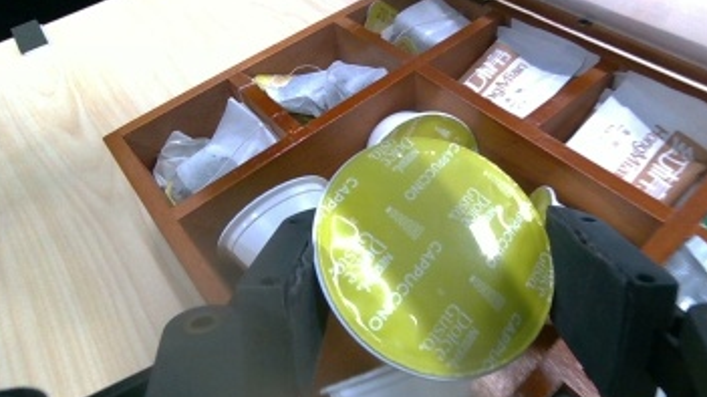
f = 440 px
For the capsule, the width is 47 millimeters.
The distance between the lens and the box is 205 millimeters.
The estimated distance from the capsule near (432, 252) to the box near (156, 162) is 175 millimeters.
